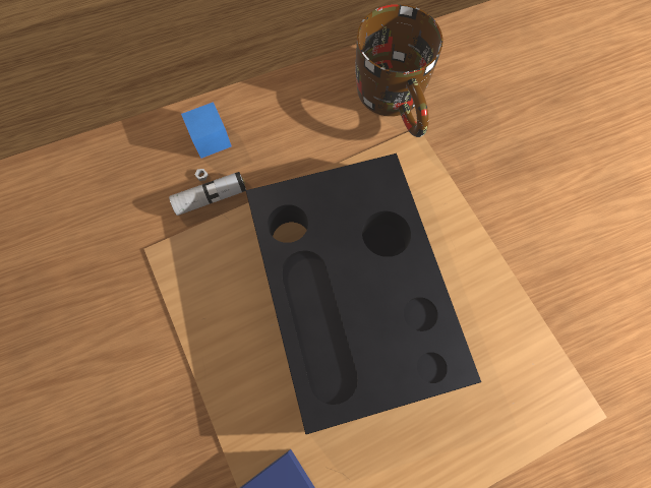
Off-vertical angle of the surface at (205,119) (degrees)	90
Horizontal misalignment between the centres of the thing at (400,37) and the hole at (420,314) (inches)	9.1
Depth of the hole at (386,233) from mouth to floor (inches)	1.1
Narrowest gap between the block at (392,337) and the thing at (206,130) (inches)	2.7
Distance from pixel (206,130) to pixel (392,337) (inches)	9.4
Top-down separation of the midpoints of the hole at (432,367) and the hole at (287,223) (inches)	6.1
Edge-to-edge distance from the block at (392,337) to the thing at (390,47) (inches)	1.1
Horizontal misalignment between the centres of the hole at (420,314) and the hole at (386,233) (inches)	2.7
